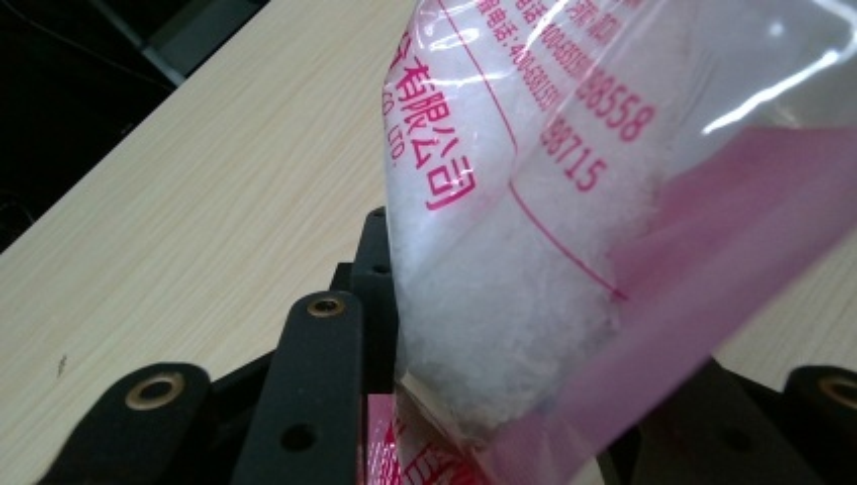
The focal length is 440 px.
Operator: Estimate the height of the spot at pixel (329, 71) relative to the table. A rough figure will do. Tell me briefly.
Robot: Measured up from the table, the spot at pixel (329, 71) is at 0 inches.
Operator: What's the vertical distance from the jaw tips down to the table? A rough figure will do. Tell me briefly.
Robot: The tool tip's height over the table is 3 inches.
